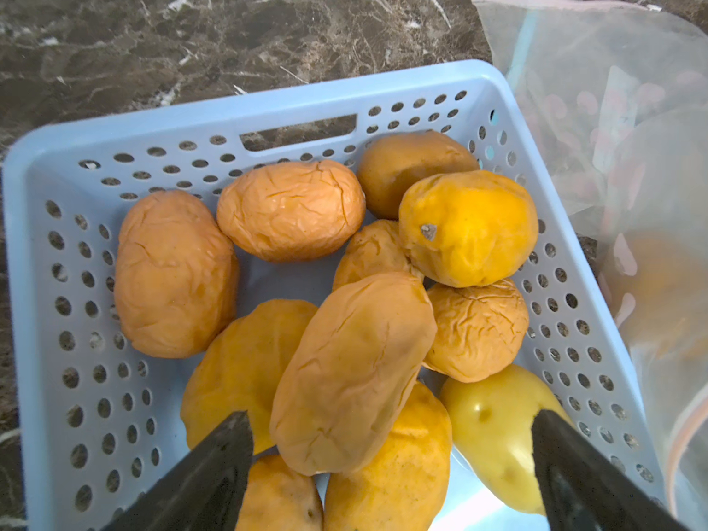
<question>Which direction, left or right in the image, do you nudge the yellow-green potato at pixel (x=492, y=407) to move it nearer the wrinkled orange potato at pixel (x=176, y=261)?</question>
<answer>left</answer>
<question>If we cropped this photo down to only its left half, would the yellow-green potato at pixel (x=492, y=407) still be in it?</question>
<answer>no</answer>
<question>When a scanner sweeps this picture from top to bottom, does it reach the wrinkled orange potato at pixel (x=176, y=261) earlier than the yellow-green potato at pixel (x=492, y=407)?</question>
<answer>yes</answer>
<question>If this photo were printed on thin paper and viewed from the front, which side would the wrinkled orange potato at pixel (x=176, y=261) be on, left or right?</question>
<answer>left</answer>
